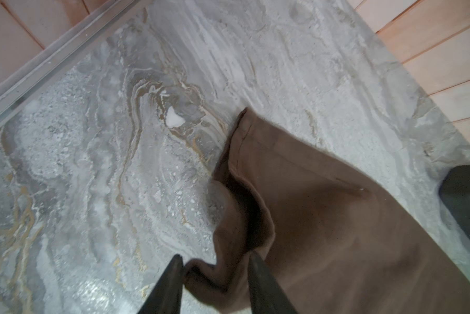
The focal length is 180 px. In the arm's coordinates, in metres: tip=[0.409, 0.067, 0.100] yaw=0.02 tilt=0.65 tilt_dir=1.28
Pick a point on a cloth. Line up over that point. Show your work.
Cloth: pixel (352, 257)
Spot straight below the gripper: (192, 229)
Gap right in the image ≈ 0.188 m
Gap up in the image ≈ -0.038 m
Image right, in the arm's axes = (cos(yaw), sin(yaw)) = (cos(0.02), sin(0.02)) = (1.000, 0.020)
Image up, in the arm's axes = (-sin(yaw), cos(yaw)) = (-0.020, 1.000)
Move = gap right * image right + gap up * image up = 0.188 * (1.000, 0.020) + (-0.038) * (-0.020, 1.000) = (0.189, -0.034) m
New position = tip + move = (0.409, 0.067) + (0.189, -0.034) = (0.598, 0.033) m
Length of the move = sqrt(0.189^2 + (-0.034)^2) = 0.192 m
Lined up before moving (within 0.02 m)? 0.192 >= 0.02, so no
